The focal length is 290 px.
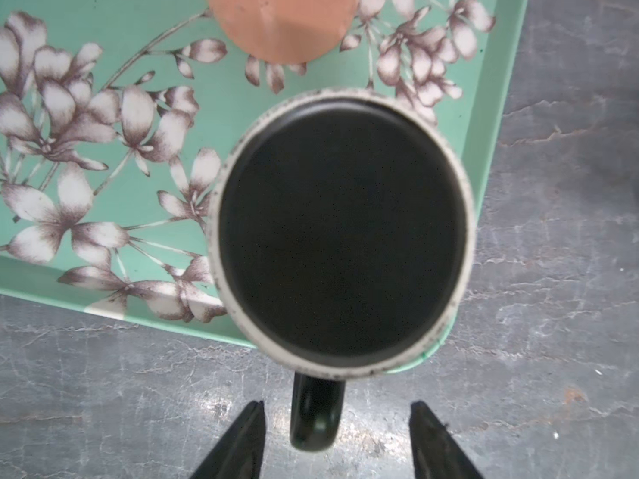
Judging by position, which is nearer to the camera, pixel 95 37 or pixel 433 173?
pixel 433 173

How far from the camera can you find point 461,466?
0.062 metres

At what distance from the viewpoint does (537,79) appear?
0.192m

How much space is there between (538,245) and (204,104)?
9.16 inches

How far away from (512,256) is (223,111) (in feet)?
0.674

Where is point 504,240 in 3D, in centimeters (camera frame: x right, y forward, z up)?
(12.8, 19.0, -0.1)

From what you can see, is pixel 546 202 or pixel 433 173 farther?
pixel 546 202

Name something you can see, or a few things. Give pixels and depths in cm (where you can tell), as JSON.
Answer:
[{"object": "green flowered tray", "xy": [115, 13], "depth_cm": 17.3}, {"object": "black mug", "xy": [340, 233]}]

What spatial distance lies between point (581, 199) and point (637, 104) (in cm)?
7.8

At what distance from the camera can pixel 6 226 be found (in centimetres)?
17.0

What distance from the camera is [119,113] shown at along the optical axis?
0.568 feet

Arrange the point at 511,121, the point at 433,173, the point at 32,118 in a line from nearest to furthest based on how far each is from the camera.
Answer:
the point at 433,173 → the point at 32,118 → the point at 511,121

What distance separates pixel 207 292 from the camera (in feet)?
0.575

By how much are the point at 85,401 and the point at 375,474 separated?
0.599 feet

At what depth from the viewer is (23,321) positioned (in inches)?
6.84

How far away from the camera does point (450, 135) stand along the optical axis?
18.5 centimetres

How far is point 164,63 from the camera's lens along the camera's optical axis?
17.4cm

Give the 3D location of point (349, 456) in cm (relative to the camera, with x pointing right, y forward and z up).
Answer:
(2.0, 18.3, -13.2)
